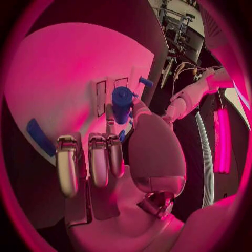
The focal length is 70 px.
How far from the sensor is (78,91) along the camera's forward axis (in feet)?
0.280

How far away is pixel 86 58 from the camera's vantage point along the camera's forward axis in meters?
0.070

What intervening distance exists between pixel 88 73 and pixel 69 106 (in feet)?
0.155

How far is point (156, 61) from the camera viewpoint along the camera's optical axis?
29.2 cm

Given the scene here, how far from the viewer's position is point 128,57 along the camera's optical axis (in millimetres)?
130

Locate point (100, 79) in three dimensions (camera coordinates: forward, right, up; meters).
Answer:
(0.098, -0.037, 0.057)

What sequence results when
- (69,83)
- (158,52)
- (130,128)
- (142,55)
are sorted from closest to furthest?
(69,83) → (142,55) → (158,52) → (130,128)

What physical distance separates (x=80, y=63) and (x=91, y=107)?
0.212ft

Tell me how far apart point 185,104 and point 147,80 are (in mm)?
260

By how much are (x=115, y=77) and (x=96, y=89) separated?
0.131 feet

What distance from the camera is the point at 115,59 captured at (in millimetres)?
107

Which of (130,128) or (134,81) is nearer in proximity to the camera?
(134,81)

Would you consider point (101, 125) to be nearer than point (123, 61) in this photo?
No

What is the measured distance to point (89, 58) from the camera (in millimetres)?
72

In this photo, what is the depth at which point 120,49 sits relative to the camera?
0.102 meters

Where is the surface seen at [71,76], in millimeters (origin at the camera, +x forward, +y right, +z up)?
(65, -67, 49)

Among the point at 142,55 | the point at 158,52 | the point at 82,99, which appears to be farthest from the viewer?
the point at 158,52

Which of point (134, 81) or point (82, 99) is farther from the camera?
point (134, 81)

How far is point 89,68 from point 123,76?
69mm

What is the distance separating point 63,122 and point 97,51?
9.7cm

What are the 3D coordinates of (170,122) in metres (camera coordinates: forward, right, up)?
(0.329, 0.242, 0.015)

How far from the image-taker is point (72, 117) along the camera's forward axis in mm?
93

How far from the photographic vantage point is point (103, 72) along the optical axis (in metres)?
0.104
